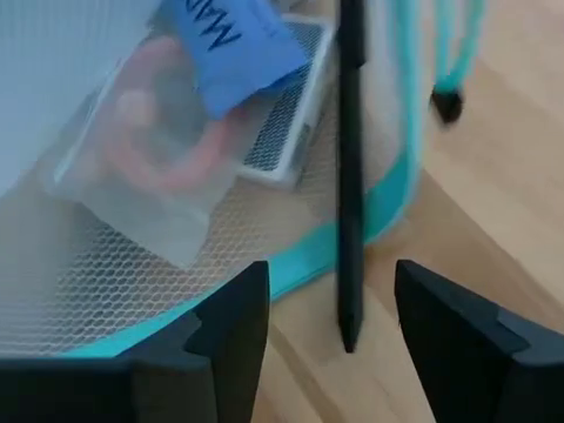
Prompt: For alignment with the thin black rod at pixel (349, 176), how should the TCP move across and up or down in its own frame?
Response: Right 0.8 centimetres, then up 1.9 centimetres.

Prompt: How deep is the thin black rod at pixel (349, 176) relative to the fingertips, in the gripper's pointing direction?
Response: 4.0 centimetres.

